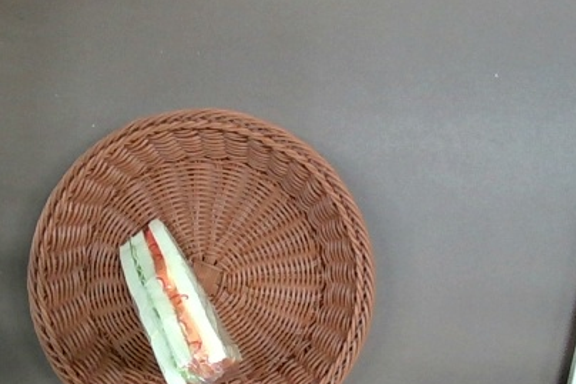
A case fits the round reddish-brown basket at [260, 213] snugly. Would there be room to spare if the sandwich were put in it instead?

yes

Which of the round reddish-brown basket at [260, 213] or the sandwich would need the larger backdrop to be photographed in full?

the round reddish-brown basket

If the camera pans steadily, which direction, left or right, makes the sandwich drop out of view soonest?

right

